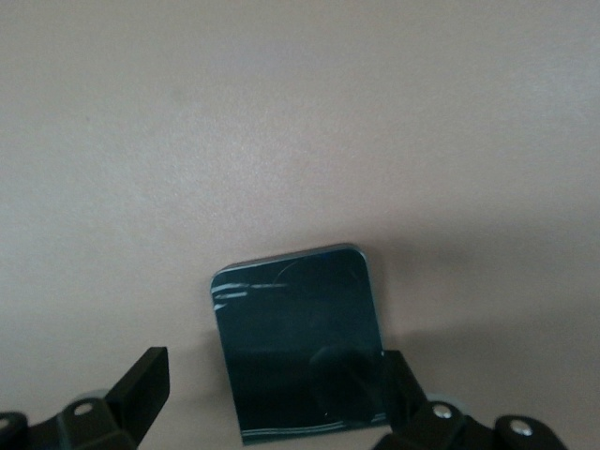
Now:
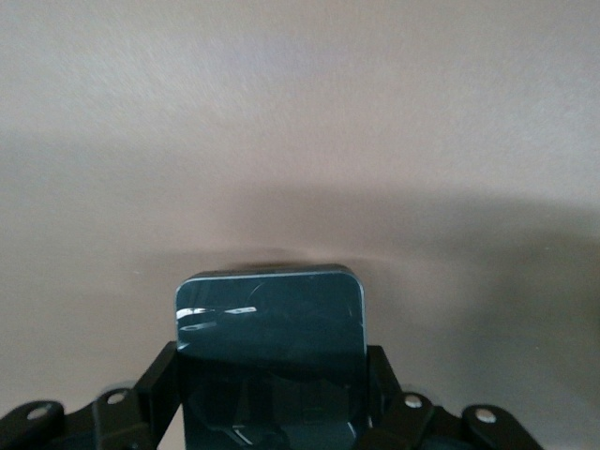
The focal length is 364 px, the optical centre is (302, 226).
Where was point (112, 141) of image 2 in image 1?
out of view
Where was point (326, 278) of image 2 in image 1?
moved
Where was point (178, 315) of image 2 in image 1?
moved
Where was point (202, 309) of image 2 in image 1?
moved
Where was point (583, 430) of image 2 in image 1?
out of view
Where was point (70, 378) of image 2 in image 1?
out of view
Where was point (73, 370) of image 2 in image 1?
out of view
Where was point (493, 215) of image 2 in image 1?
out of view
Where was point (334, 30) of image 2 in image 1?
out of view
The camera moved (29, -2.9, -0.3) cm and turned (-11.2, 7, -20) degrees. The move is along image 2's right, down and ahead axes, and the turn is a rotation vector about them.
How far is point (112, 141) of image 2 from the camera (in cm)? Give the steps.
In image 1: out of view, so can't triangulate
Depth ~ 16.6 cm
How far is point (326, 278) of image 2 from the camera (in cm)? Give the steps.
In image 1: it moved, so can't triangulate
Depth ~ 13.8 cm
